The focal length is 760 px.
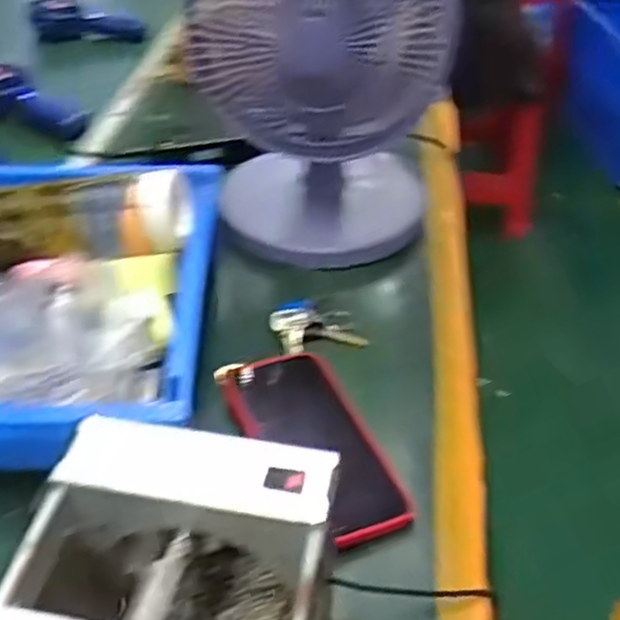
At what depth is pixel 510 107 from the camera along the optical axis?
1878 millimetres

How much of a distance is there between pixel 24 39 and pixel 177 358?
847mm

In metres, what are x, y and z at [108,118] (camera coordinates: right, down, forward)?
(-0.238, -0.226, 0.905)

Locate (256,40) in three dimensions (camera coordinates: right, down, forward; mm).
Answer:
(-42, -214, 611)

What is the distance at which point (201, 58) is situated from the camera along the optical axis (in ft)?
2.053

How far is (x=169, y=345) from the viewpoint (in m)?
0.500

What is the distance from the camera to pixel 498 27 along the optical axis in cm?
176.3

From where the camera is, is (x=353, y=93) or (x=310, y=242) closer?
(x=353, y=93)

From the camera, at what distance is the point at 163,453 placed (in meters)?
0.351

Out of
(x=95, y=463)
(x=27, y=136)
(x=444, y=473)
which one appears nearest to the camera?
(x=95, y=463)

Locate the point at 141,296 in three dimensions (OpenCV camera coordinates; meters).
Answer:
(-0.114, -0.009, 0.517)

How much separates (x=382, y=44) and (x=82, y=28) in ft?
2.319

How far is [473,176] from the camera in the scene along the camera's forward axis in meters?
2.107

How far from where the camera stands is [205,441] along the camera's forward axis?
354 millimetres

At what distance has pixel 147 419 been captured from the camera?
0.457m

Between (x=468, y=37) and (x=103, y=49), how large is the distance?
964 mm

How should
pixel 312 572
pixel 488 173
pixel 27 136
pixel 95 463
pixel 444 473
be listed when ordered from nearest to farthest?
1. pixel 312 572
2. pixel 95 463
3. pixel 444 473
4. pixel 27 136
5. pixel 488 173

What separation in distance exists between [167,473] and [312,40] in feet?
1.280

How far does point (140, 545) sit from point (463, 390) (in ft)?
0.945

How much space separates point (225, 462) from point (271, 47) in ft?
1.260

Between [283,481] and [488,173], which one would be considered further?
[488,173]

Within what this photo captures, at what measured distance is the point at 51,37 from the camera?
1.136 metres

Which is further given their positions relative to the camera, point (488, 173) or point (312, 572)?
point (488, 173)
